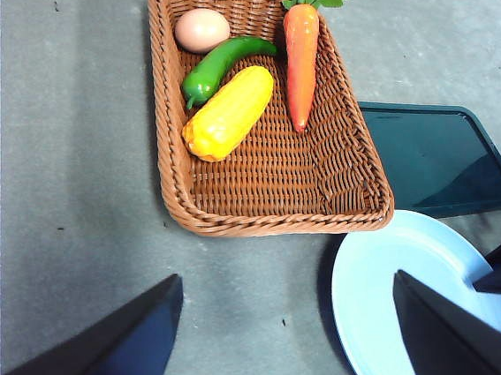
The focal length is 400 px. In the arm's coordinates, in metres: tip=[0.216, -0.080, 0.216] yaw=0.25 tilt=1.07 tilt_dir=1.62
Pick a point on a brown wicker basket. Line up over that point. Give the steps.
Brown wicker basket: pixel (265, 226)
Going straight down, the gripper lands: below the image
Error right in the image ≈ 0.027 m
Error up in the image ≈ 0.103 m
Image right, in the arm's axes = (cos(yaw), sin(yaw)) = (cos(0.25), sin(0.25)) = (0.969, 0.247)
Image up, in the arm's axes = (-sin(yaw), cos(yaw)) = (-0.247, 0.969)
Move = error right × image right + error up × image up = 0.027 × (0.969, 0.247) + 0.103 × (-0.247, 0.969) = (0.001, 0.106) m
Goal = tip + move = (0.216, -0.080) + (0.001, 0.106) = (0.217, 0.026) m
Length of the move = √(0.001² + 0.106²) = 0.106 m
Lined up already (within 0.02 m)? 0.106 ≥ 0.02, so no
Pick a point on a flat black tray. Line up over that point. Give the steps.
Flat black tray: pixel (433, 155)
Going straight down, the gripper lands: below the image
Error right in the image ≈ 0.260 m
Error up in the image ≈ 0.293 m
Image right, in the arm's axes = (cos(yaw), sin(yaw)) = (cos(0.25), sin(0.25)) = (0.969, 0.247)
Image up, in the arm's axes = (-sin(yaw), cos(yaw)) = (-0.247, 0.969)
Move = error right × image right + error up × image up = 0.260 × (0.969, 0.247) + 0.293 × (-0.247, 0.969) = (0.180, 0.348) m
Goal = tip + move = (0.216, -0.080) + (0.180, 0.348) = (0.396, 0.268) m
Length of the move = √(0.180² + 0.348²) = 0.392 m
Lined up already (within 0.02 m)? 0.392 ≥ 0.02, so no
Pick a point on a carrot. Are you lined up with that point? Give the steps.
Carrot: pixel (301, 55)
Going straight down, the gripper lands: below the image
Error right in the image ≈ 0.057 m
Error up in the image ≈ 0.322 m
Image right, in the arm's axes = (cos(yaw), sin(yaw)) = (cos(0.25), sin(0.25)) = (0.969, 0.247)
Image up, in the arm's axes = (-sin(yaw), cos(yaw)) = (-0.247, 0.969)
Move = error right × image right + error up × image up = 0.057 × (0.969, 0.247) + 0.322 × (-0.247, 0.969) = (-0.024, 0.326) m
Goal = tip + move = (0.216, -0.080) + (-0.024, 0.326) = (0.192, 0.246) m
Length of the move = √((-0.024)² + 0.326²) = 0.327 m
Lined up (within 0.02 m)? 0.327 ≥ 0.02, so no
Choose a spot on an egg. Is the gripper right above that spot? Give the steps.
Egg: pixel (202, 29)
Going straight down, the gripper lands: below the image
Error right in the image ≈ -0.047 m
Error up in the image ≈ 0.323 m
Image right, in the arm's axes = (cos(yaw), sin(yaw)) = (cos(0.25), sin(0.25)) = (0.969, 0.247)
Image up, in the arm's axes = (-sin(yaw), cos(yaw)) = (-0.247, 0.969)
Move = error right × image right + error up × image up = -0.047 × (0.969, 0.247) + 0.323 × (-0.247, 0.969) = (-0.125, 0.301) m
Goal = tip + move = (0.216, -0.080) + (-0.125, 0.301) = (0.091, 0.221) m
Length of the move = √((-0.125)² + 0.301²) = 0.326 m
Lined up (within 0.02 m)? 0.326 ≥ 0.02, so no
